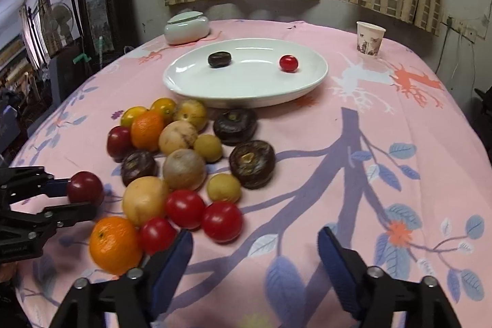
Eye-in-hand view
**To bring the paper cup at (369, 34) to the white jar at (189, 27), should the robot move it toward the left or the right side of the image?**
left

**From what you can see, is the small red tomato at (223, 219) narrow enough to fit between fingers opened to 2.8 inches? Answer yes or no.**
yes

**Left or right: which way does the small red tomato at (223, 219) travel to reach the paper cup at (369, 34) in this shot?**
right

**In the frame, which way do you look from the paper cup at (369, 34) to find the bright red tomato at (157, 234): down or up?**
down

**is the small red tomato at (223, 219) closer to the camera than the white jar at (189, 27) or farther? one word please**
closer

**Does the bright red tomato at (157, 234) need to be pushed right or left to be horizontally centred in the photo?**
right

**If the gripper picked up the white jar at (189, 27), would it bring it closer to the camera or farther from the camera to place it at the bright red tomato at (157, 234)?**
closer

